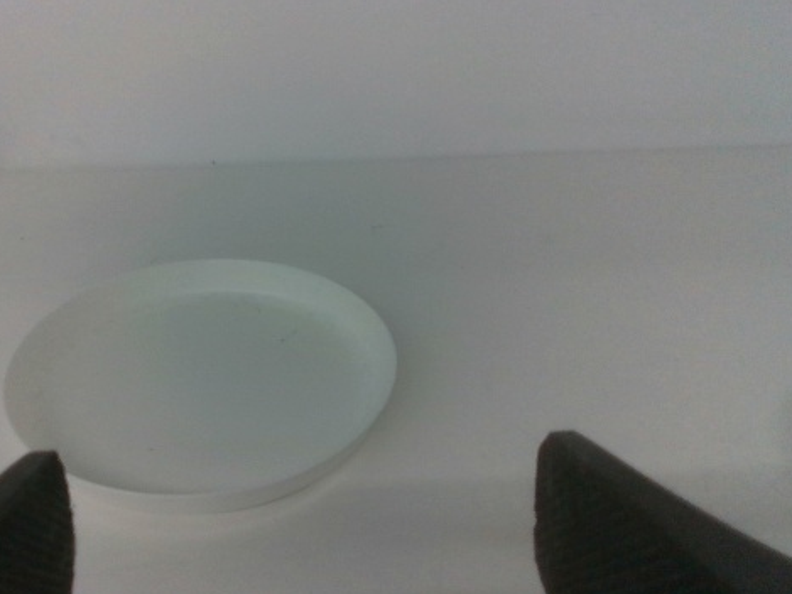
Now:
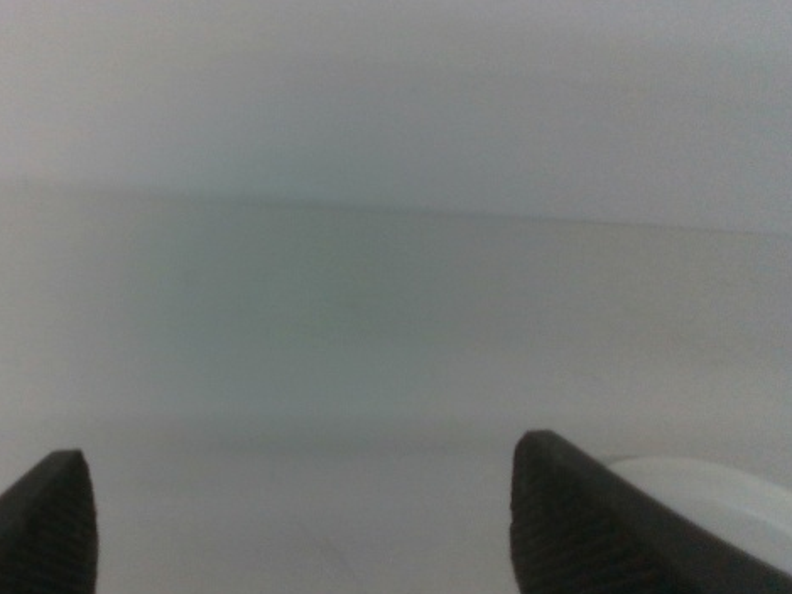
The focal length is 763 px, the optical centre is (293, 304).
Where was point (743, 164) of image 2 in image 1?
out of view
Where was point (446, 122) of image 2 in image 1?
[636, 58]
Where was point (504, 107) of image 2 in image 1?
[700, 32]
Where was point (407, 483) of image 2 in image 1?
[652, 399]
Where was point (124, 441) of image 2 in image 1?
[341, 373]
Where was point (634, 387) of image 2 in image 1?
out of view
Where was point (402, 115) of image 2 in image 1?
[586, 58]
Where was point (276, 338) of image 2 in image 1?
[480, 280]
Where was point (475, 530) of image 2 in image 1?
[742, 439]
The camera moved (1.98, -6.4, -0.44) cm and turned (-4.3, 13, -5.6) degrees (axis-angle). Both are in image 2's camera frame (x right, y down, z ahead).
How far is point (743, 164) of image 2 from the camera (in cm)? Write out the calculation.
In image 1: out of view, so can't triangulate
Depth ≈ 69.4 cm
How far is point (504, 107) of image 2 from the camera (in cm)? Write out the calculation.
In image 1: (700, 32)
Lens distortion: small
With the camera's turn undone = (700, 32) rotated by (4.3, -13, 5.6) degrees = (531, 25)
Shift in y = 25 − 107 = -82 px
Pixels from centre = 25 − 304 = -279 px
Depth = (focal length × move down − pixels from centre × move ahead) ÷ shift = (763 × (-6.4) − (-279) × (-0.44)) ÷ (-82) = (-4883.2 − 122.76) ÷ (-82) = -5005.96 ÷ (-82) = 61.0 cm
